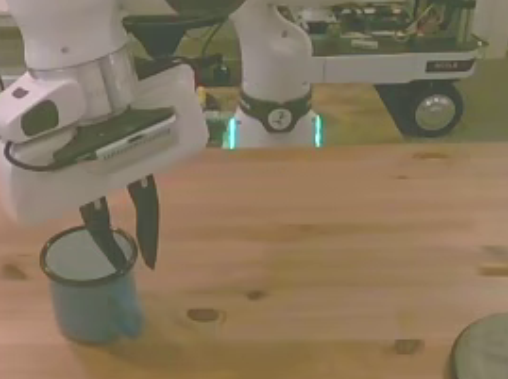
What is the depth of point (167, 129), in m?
0.669
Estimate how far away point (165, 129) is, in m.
0.668
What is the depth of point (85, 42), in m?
0.578
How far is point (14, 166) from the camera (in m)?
0.596
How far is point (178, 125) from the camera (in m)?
0.674
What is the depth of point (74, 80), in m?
0.586
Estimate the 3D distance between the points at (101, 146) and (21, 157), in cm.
7.5
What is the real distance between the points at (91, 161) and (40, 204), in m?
0.058
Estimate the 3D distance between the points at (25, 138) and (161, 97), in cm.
13.2
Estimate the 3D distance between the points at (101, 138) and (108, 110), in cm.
4.1
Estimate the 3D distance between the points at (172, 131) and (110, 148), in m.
0.064
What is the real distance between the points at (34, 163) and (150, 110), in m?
0.115
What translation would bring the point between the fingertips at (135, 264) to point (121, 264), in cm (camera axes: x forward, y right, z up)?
-2.2, -1.1, 0.2
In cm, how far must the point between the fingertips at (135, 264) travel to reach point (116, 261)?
3.2
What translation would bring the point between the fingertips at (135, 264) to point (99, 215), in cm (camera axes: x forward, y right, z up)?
-5.1, -3.0, 4.9
